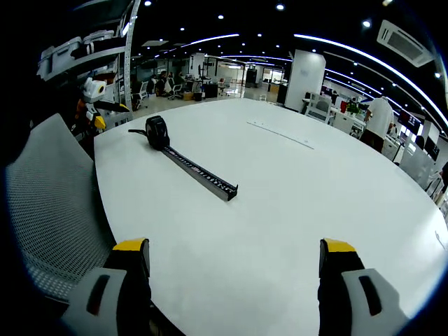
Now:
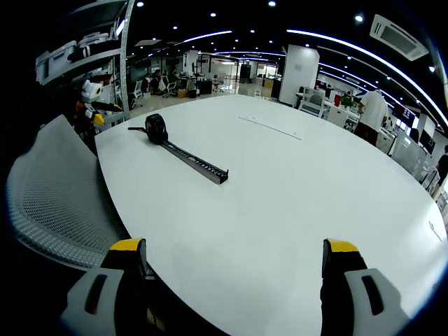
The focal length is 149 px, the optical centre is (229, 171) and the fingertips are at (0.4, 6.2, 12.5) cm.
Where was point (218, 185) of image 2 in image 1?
[225, 202]
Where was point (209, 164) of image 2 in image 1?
[216, 176]
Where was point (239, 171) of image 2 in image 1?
[247, 182]
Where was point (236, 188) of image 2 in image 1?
[244, 204]
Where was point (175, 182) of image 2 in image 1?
[175, 196]
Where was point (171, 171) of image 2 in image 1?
[172, 182]
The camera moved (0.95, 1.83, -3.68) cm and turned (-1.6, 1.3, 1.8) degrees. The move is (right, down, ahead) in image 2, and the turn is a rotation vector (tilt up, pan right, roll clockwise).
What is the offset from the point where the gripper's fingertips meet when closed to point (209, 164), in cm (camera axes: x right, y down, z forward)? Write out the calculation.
Same point in image 1: (216, 176)
Lens distortion: small
Corrected for the turn = (216, 176) rotated by (1.6, -1.3, -1.8) degrees = (213, 172)
Shift in y = 172 - 164 = 8 px, too small to triangulate
Depth ≈ 33.0 cm
Right of the camera ≈ -4.4 cm
Down from the camera ≈ -1.7 cm
Offset = (right, down, depth) - fingertips = (-4.4, -1.7, 33.0) - (0.4, 6.2, 12.5) = (-4.8, -7.9, 20.5) cm
Would the fingertips close on that exact spot? no
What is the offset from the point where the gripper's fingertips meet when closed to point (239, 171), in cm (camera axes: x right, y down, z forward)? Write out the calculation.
Same point in image 1: (247, 182)
Lens distortion: small
Corrected for the turn = (247, 182) rotated by (1.6, -1.3, -1.8) degrees = (244, 177)
Shift in y = 177 - 171 = 6 px, too small to triangulate
Depth ≈ 34.3 cm
Right of the camera = (x - centre x) × depth / focal length = (239 - 229) × 34.3 / 149 = 2.3 cm
Down from the camera = (y - centre y) × depth / focal length = (171 - 171) × 34.3 / 149 = 0.0 cm
Offset = (right, down, depth) - fingertips = (2.3, 0.0, 34.3) - (0.4, 6.2, 12.5) = (1.9, -6.2, 21.8) cm
Would the fingertips close on that exact spot? no
